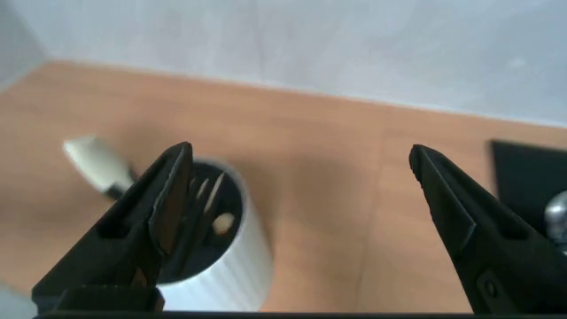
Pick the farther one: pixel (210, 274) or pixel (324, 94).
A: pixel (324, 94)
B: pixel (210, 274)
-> A
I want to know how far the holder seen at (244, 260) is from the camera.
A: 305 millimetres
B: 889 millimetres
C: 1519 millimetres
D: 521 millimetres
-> A
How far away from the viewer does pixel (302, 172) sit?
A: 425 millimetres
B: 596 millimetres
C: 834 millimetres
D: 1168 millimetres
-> B
